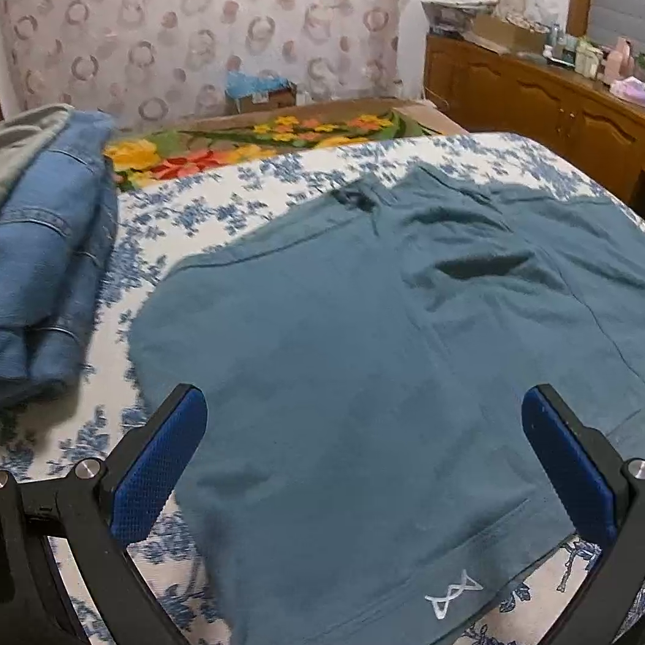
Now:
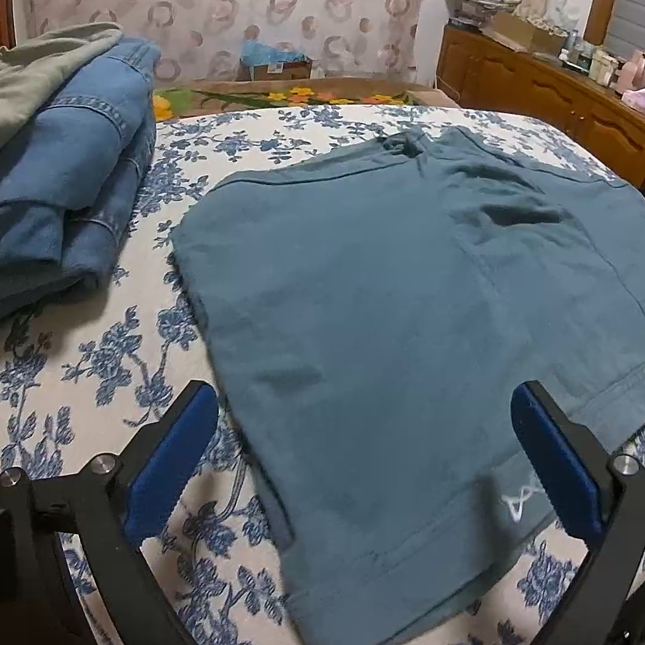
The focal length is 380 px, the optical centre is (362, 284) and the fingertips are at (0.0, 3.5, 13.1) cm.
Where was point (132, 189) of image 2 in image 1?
[92, 283]
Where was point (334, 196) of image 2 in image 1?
[286, 269]
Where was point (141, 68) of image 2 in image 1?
[85, 158]
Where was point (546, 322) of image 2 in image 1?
[503, 393]
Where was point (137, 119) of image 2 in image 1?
[86, 213]
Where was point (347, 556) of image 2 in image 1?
[290, 636]
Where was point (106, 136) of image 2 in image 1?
[52, 246]
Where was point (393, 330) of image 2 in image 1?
[340, 417]
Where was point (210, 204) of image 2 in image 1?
[165, 293]
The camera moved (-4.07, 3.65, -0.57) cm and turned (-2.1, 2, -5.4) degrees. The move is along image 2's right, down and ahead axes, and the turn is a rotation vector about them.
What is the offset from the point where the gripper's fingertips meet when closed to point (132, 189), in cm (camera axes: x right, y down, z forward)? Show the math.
Same point in image 1: (92, 283)
Lens distortion: too large to triangulate
Estimated depth ~ 21.0 cm
Right of the camera ~ -15.1 cm
Down from the camera ~ -6.2 cm
Offset = (right, down, depth) - fingertips = (-15.1, -6.2, 21.0) - (0.0, 3.5, 13.1) = (-15.1, -9.7, 7.9) cm
Would the fingertips close on that exact spot? no
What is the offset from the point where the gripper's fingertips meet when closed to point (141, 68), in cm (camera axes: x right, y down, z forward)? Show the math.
Same point in image 1: (85, 158)
Lens distortion: too large to triangulate
Estimated depth ~ 20.9 cm
Right of the camera ~ -16.2 cm
Down from the camera ~ -15.8 cm
Offset = (right, down, depth) - fingertips = (-16.2, -15.8, 20.9) - (0.0, 3.5, 13.1) = (-16.2, -19.3, 7.8) cm
Would the fingertips close on that exact spot? no
